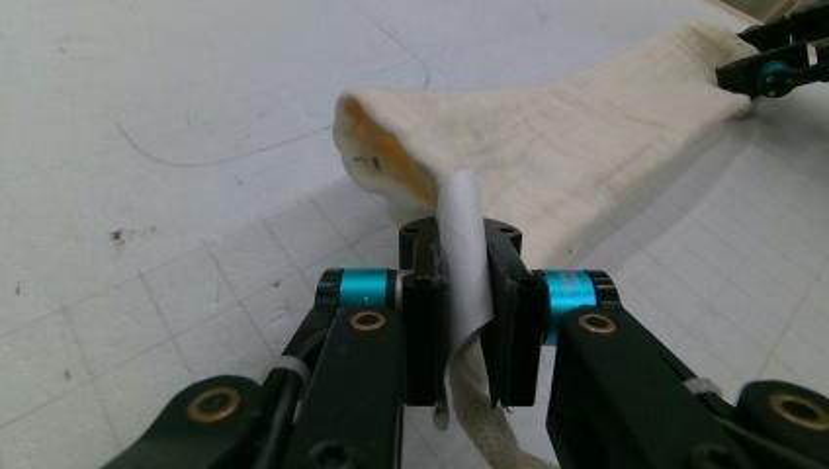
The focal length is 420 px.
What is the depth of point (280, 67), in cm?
20.3
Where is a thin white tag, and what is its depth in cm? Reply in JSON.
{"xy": [464, 256], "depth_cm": 8.9}
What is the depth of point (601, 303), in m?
0.08
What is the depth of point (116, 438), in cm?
9.8
